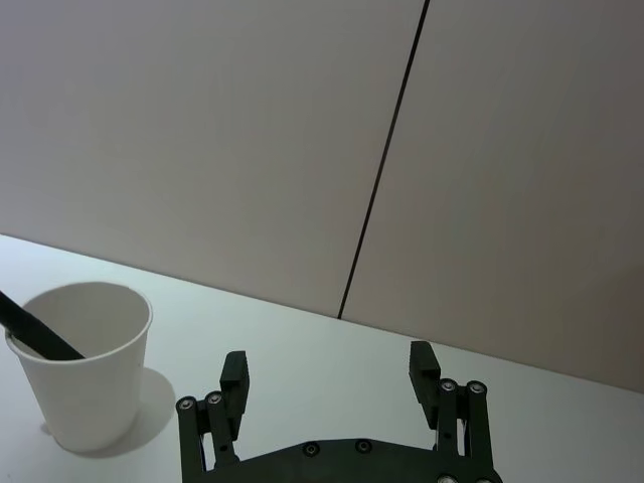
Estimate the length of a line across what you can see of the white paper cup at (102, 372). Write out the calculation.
Real size ≈ 12.8 cm
Opposite edges: (60, 286), (129, 428)
Apparent size = sqrt((129 - 60)^2 + (428 - 286)^2) = 158 px
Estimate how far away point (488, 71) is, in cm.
34.8
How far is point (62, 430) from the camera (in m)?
0.281
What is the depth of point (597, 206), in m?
0.384
